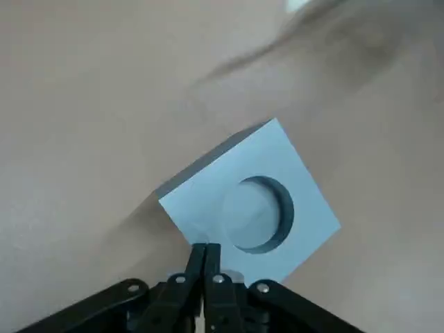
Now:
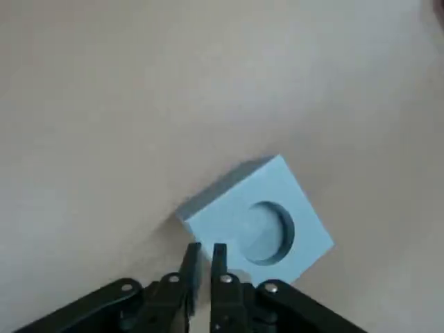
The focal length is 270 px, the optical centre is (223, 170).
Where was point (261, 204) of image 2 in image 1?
[253, 179]
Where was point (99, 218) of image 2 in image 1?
[63, 202]
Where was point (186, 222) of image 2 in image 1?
[161, 201]
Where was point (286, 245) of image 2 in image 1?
[284, 229]
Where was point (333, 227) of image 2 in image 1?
[336, 208]
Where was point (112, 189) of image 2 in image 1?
[77, 167]
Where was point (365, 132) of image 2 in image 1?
[373, 100]
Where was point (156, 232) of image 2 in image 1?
[132, 217]
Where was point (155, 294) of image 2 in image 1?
on the gripper
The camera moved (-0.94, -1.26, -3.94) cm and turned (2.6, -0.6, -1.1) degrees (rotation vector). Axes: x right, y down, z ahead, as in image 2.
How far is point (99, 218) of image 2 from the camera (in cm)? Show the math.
In image 1: (63, 202)
Lens distortion: small
With the camera's turn undone = (63, 202) rotated by (-2.6, 0.6, 1.1) degrees = (65, 211)
Parallax in x = 65 - 99 = -34 px
Pixels from centre = 65 - 223 = -158 px
Depth = (focal length * move right - pixels from centre * move ahead) / parallax = (270 * (-0.94) - (-158) * (-3.94)) / (-34) = (-253.8 - 622.52) / (-34) = -876.32 / (-34) = 25.8 cm
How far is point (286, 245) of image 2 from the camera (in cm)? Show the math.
In image 1: (284, 229)
Lens distortion: small
With the camera's turn undone = (284, 229) rotated by (-2.6, 0.6, 1.1) degrees = (286, 243)
Parallax in y = 243 - 245 = -2 px, too small to triangulate
Estimated depth: about 21.9 cm
